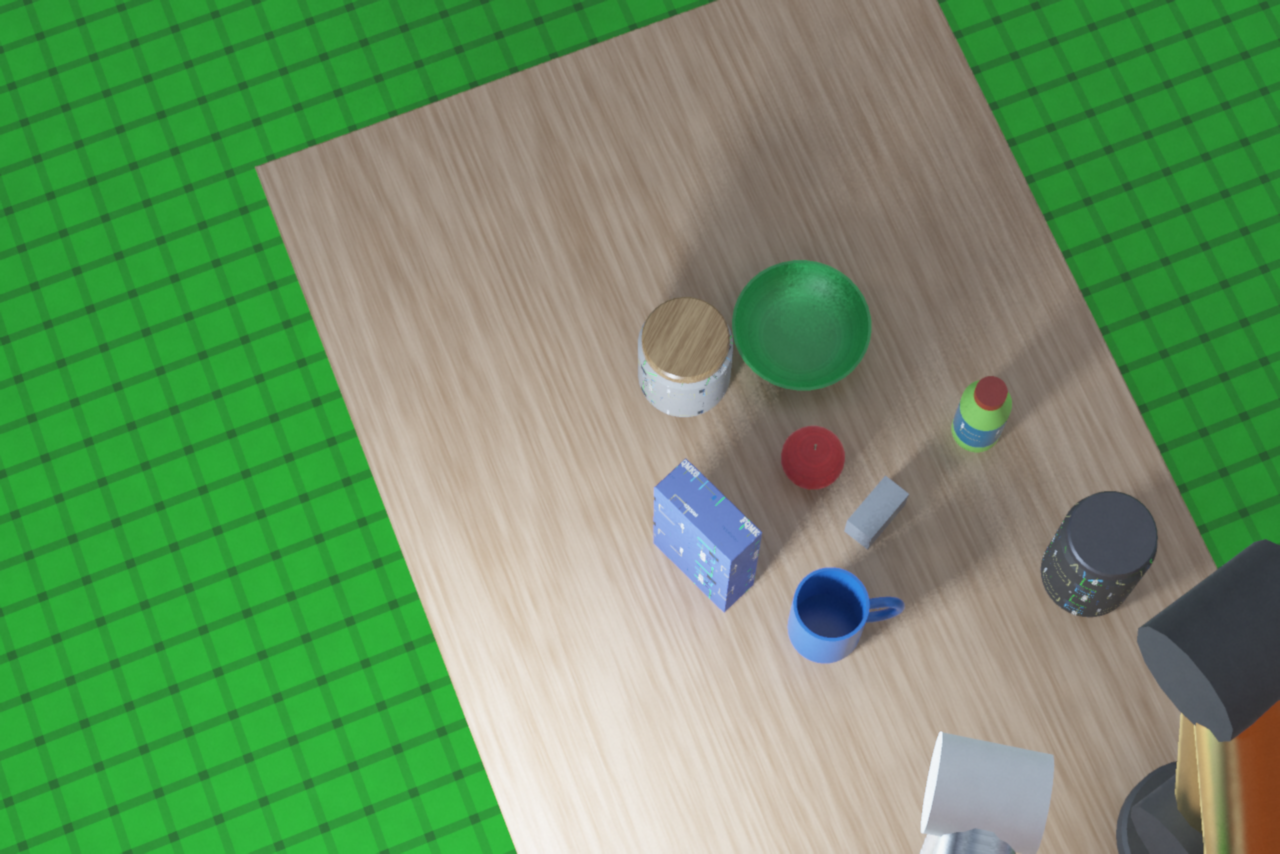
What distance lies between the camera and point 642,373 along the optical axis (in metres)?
2.28

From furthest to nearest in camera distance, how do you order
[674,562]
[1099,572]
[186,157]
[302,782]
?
[186,157] → [302,782] → [674,562] → [1099,572]

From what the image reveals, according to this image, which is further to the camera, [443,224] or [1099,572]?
[443,224]

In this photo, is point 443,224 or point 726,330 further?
point 443,224

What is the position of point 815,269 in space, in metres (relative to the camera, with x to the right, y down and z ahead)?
(0.171, -0.154, 2.351)

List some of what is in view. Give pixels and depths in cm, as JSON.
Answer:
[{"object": "jar", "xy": [684, 357], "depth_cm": 224.0}, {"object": "bottle", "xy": [981, 414], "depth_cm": 223.8}]

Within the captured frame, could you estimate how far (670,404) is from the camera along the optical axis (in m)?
2.30

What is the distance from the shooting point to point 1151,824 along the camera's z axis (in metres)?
2.07

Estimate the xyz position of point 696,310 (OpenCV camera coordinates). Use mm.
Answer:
(53, -109, 2255)

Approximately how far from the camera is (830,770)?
2223 mm

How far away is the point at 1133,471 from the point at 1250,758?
57.4 centimetres

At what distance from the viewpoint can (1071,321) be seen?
236.3 centimetres

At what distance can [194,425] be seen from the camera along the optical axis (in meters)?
3.11

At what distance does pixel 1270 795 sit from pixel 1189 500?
132.4 cm

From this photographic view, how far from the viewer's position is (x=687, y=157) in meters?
2.42

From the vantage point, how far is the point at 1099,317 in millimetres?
3158

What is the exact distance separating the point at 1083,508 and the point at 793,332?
0.36 metres

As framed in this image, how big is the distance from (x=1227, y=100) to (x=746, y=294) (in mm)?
1190
